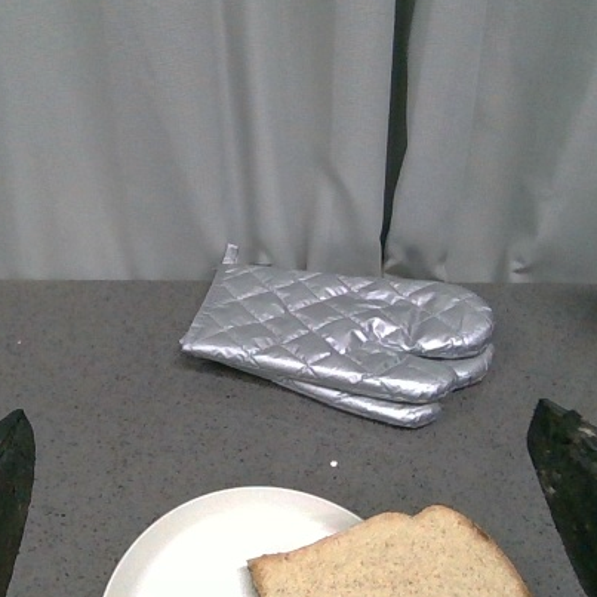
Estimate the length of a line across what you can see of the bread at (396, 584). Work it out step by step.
Real span ~ 14.6 cm
Endpoints: (254, 584), (523, 584)
Span in the image = 523 - 254 = 269 px
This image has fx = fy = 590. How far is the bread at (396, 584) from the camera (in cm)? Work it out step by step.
Distance from the camera = focal length * real span / span in the image = 590 * 14.6 / 269 = 32.0 cm
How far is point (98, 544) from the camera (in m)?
0.378
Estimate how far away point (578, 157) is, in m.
0.574
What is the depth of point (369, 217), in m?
0.593
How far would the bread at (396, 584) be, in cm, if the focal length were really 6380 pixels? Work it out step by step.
Distance from the camera = focal length * real span / span in the image = 6380 * 14.6 / 269 = 346.3 cm
